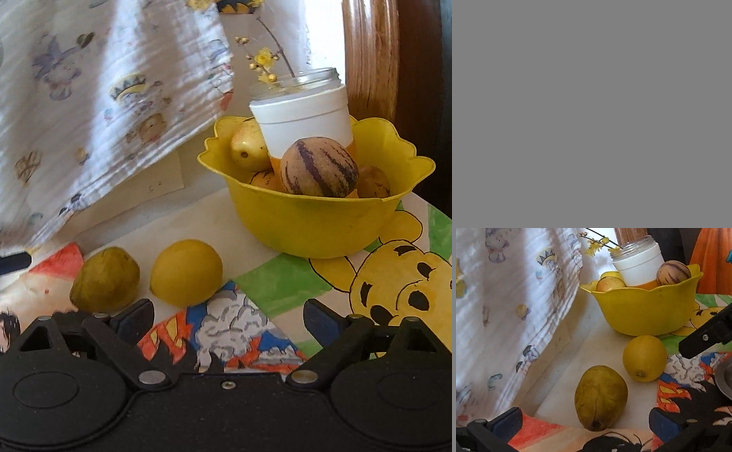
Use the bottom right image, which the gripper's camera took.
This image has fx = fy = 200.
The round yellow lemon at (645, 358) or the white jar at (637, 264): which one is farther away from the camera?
white jar

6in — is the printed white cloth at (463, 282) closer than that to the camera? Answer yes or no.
Yes

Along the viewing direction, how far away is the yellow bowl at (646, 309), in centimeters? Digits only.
27.2

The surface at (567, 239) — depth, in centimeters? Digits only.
29.2

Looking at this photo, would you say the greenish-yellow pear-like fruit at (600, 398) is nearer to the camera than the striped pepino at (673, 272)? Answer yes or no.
Yes

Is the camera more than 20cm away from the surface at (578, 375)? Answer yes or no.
Yes

